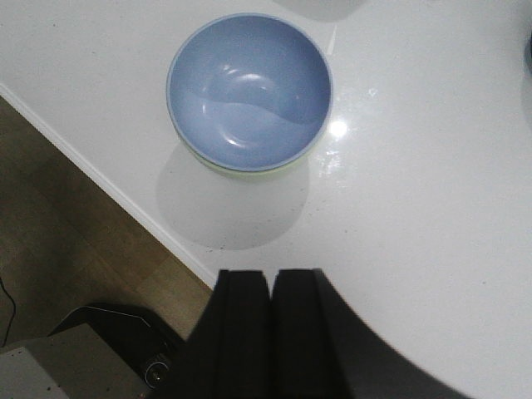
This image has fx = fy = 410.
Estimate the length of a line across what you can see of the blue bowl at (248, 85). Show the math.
Actual size ≈ 13.3 cm
Edges: (167, 92), (330, 92)
Apparent size = 330 - 167 = 163 px
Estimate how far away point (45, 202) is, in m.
1.209
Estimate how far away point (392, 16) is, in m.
0.464
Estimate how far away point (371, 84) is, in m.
0.428
